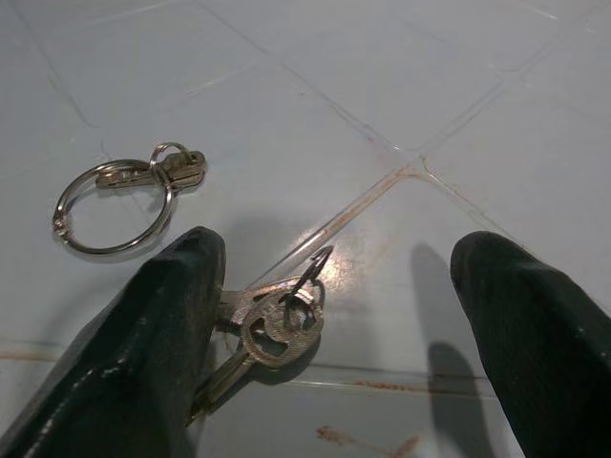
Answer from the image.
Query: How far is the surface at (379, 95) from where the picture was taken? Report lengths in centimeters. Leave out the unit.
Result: 20.0
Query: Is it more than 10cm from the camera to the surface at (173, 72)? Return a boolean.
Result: true
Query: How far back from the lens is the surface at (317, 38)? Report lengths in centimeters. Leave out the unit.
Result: 24.4
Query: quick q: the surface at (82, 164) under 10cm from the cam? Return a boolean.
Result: false
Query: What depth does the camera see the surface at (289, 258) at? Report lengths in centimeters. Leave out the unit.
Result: 12.9
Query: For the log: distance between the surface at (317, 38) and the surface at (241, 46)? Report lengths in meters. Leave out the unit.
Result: 0.048
